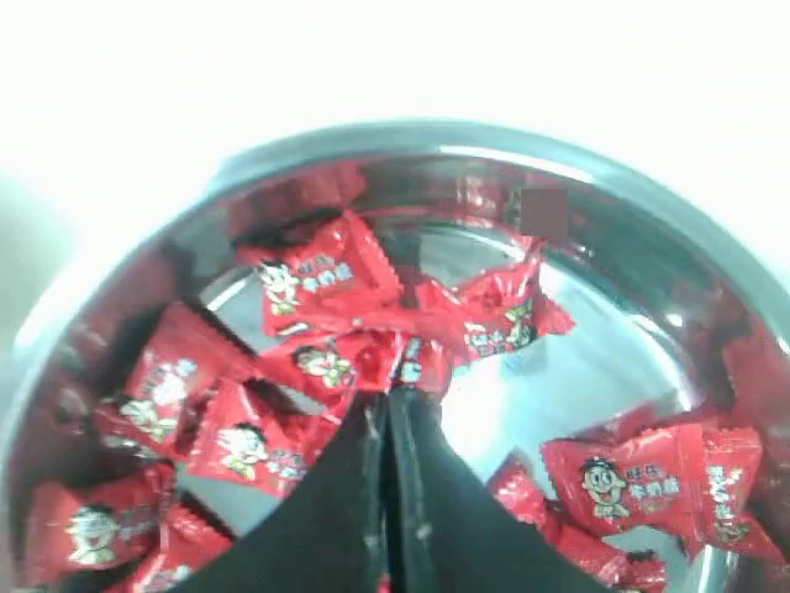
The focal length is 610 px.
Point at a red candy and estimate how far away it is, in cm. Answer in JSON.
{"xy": [96, 528], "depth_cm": 16.1}
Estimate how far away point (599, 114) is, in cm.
17.8
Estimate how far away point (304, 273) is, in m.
0.167
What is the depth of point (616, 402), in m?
0.184
